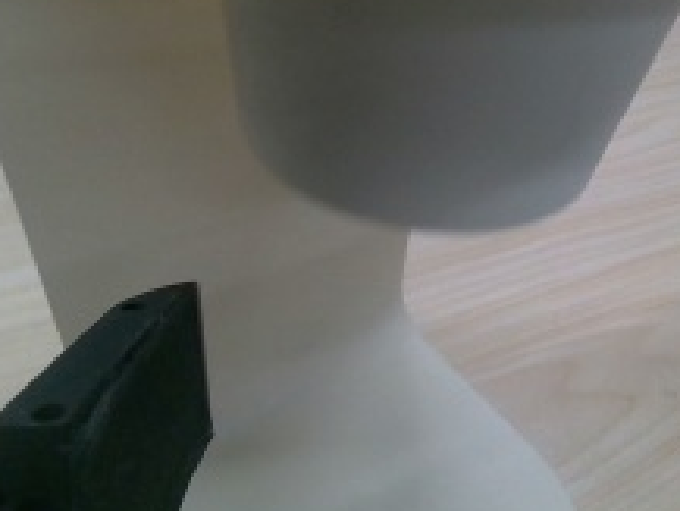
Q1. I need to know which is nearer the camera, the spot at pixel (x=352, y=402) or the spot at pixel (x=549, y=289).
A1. The spot at pixel (x=352, y=402).

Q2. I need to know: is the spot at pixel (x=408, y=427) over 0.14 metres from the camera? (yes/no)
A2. Yes.

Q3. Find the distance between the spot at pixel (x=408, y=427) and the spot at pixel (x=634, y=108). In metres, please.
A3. 0.295 metres.

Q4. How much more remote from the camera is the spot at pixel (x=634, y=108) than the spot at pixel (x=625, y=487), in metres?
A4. 0.204 metres.

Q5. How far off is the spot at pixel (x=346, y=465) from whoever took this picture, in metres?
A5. 0.190 metres.

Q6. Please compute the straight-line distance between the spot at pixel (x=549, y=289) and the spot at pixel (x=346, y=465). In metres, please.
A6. 0.120 metres.

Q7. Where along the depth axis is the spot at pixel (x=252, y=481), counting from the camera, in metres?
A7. 0.184 metres.

